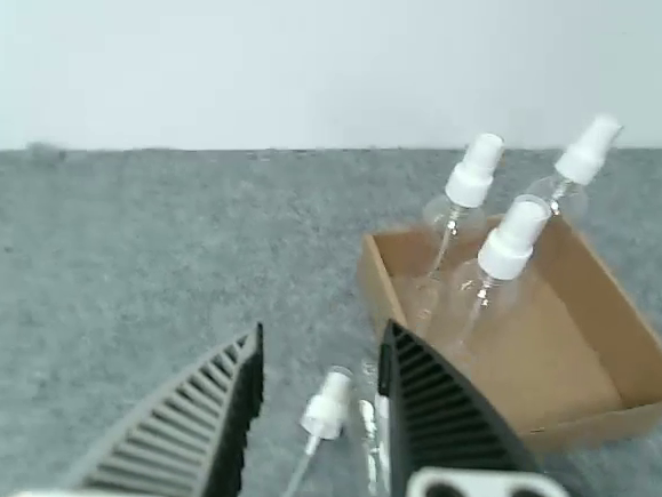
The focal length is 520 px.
> Camera-to-point (422,121) range, in inches?
Close to 20.2 inches.
> Seen from the camera, which is farther off, point (302,237) or point (222,474)?
That would be point (302,237).
> Point (68,246) is how far from the camera, in inches?
15.4 inches.
> what depth is point (194,259) at
Answer in inches.
The camera is 15.5 inches from point (194,259).
> What's the distance to point (651,427) from the camera position, in inches?
The camera is 12.7 inches from point (651,427).
